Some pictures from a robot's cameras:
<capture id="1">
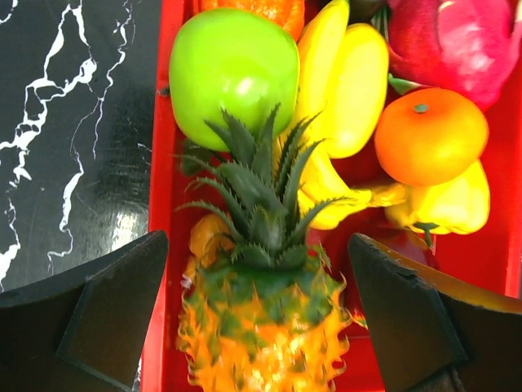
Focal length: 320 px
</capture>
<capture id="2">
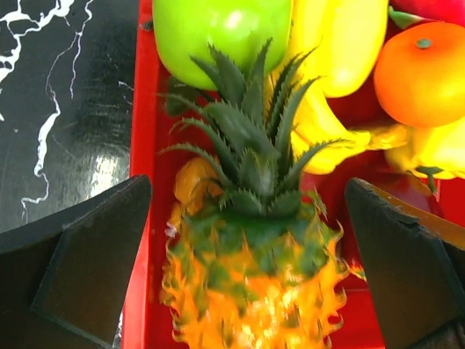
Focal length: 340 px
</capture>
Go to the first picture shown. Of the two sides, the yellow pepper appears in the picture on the right.
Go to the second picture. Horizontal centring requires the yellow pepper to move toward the left.
